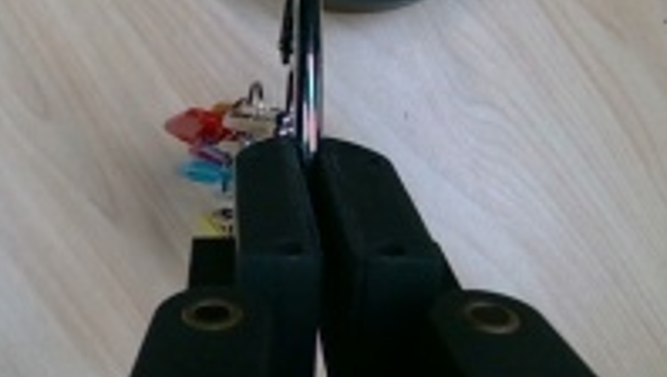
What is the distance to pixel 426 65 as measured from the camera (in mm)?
320

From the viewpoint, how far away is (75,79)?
27.7 cm

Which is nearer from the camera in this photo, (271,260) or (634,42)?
(271,260)

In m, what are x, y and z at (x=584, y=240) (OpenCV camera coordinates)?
(0.112, 0.023, 0.347)

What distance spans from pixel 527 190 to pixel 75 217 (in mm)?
195

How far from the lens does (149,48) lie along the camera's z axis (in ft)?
0.935

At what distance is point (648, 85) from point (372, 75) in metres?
0.133

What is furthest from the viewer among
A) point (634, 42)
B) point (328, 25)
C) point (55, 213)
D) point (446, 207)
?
point (634, 42)

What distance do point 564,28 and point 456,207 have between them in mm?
94

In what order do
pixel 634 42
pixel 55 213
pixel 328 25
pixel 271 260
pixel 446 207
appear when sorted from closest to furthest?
pixel 271 260, pixel 55 213, pixel 328 25, pixel 446 207, pixel 634 42

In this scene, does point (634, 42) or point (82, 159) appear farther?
point (634, 42)

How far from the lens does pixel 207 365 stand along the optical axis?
0.214ft

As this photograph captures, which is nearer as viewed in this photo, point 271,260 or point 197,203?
point 271,260

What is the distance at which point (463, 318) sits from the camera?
7.6 centimetres

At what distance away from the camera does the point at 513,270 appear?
1.108ft

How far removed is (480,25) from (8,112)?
0.201 meters

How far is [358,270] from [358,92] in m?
0.237

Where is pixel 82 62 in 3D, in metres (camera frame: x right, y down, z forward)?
(-0.099, -0.050, 0.278)

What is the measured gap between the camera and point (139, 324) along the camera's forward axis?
0.291 metres

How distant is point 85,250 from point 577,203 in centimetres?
21.7

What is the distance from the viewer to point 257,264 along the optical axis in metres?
0.079

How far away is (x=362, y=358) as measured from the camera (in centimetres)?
8.2

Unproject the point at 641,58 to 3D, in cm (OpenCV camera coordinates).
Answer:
(13.8, -5.9, 35.0)
